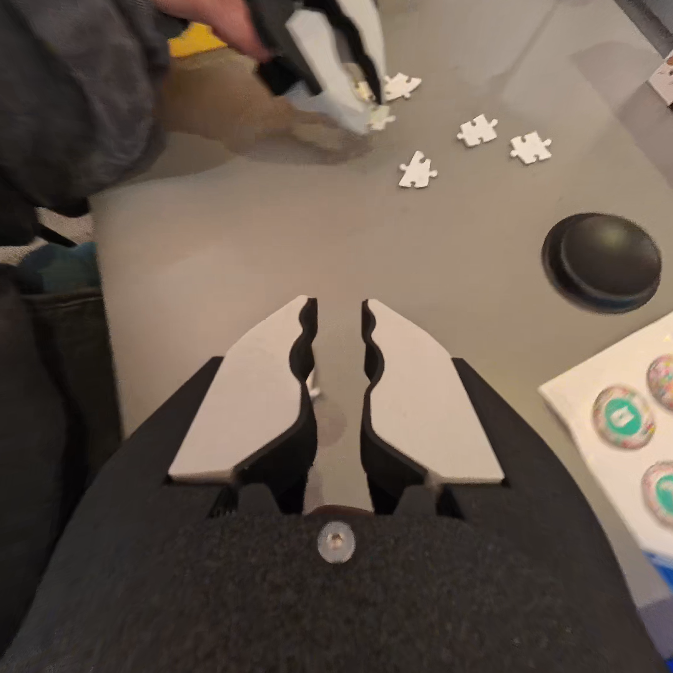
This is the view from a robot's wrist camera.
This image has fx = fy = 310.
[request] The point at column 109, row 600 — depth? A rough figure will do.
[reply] 4 centimetres.
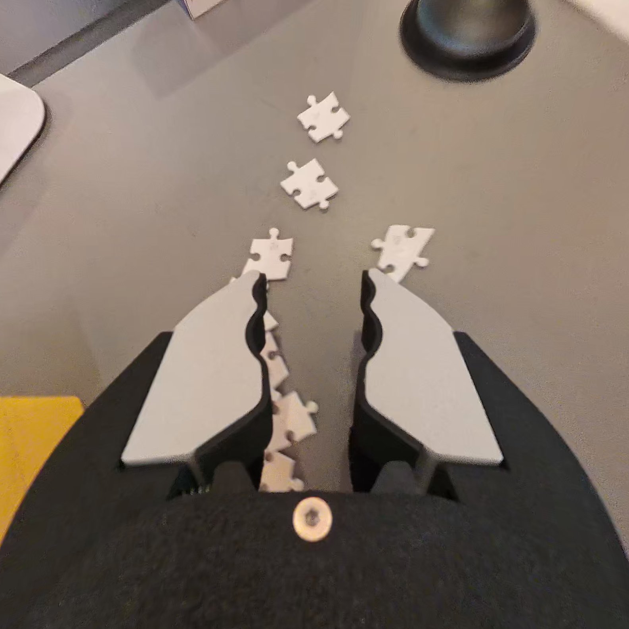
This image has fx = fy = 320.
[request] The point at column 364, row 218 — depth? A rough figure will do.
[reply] 20 centimetres.
